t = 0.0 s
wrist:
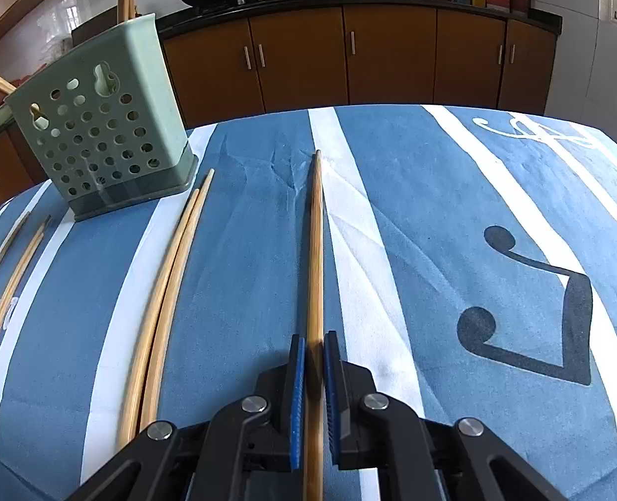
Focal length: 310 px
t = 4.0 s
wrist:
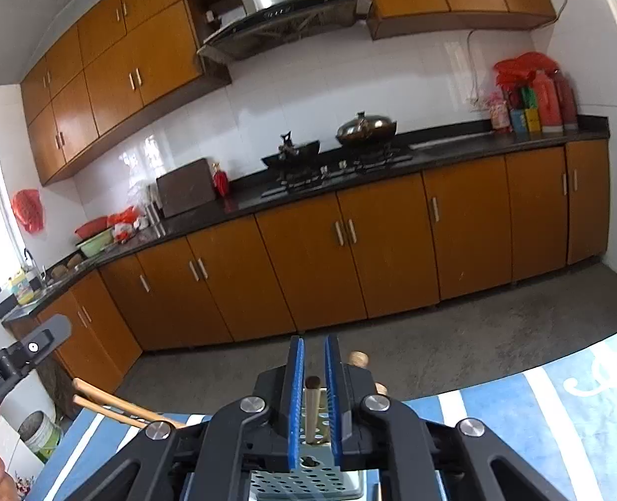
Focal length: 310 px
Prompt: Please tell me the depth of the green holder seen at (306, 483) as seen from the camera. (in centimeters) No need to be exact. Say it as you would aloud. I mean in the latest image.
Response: Twenty-five centimetres

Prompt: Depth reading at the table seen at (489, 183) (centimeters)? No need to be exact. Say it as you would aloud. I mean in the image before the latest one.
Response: Twenty-one centimetres

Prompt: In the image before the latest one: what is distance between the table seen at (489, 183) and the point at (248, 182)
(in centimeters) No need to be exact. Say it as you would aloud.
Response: Nineteen centimetres

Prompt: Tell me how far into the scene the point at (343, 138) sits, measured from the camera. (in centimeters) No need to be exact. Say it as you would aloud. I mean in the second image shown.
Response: One hundred forty-six centimetres

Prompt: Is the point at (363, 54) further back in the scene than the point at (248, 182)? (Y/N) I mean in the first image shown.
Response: Y

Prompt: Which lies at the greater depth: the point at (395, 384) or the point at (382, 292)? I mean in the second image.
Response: The point at (382, 292)

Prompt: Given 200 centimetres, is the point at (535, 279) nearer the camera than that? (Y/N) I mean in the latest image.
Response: Y

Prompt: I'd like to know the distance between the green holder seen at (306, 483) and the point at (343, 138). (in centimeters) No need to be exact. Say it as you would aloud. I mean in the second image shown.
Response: One hundred forty-seven centimetres

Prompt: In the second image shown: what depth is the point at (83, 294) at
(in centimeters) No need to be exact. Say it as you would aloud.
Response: One hundred fifty centimetres

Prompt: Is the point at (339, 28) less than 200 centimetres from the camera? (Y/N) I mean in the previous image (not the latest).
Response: Y

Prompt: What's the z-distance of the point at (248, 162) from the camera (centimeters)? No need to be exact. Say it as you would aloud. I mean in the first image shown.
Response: Twenty-five centimetres

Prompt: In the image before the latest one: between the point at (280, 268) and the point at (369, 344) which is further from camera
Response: The point at (280, 268)

